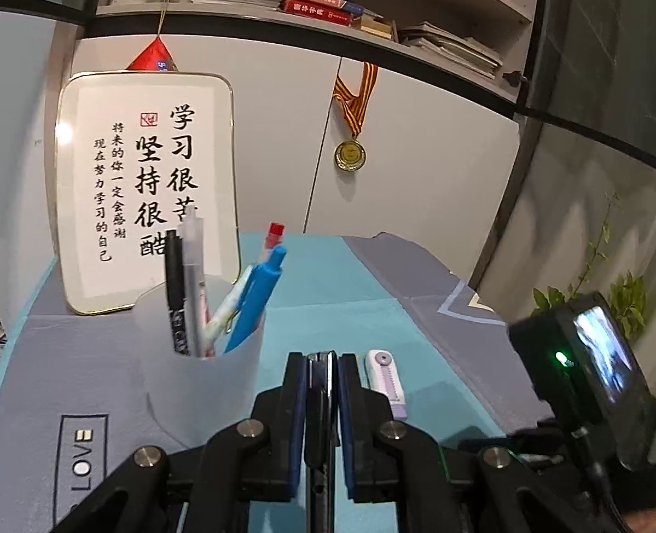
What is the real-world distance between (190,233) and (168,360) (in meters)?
0.075

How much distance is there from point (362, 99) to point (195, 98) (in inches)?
15.31

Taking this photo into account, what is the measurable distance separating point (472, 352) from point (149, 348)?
1.064 feet

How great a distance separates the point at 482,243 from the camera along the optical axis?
89.5 cm

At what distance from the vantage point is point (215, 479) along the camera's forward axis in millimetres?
57

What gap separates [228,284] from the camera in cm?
19.8

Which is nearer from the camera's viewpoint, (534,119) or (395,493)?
(395,493)

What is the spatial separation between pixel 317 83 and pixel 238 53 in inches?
6.26

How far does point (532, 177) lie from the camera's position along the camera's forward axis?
796mm

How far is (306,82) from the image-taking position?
558 mm

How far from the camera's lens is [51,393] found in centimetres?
17.5

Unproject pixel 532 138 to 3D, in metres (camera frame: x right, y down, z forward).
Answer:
(0.564, -0.358, 0.755)

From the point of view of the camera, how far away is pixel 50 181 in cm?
44.7

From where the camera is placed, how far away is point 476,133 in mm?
708

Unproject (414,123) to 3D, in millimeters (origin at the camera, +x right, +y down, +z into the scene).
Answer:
(186, -308, 658)

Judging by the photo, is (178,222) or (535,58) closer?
(178,222)

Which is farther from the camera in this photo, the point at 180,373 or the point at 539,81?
the point at 539,81
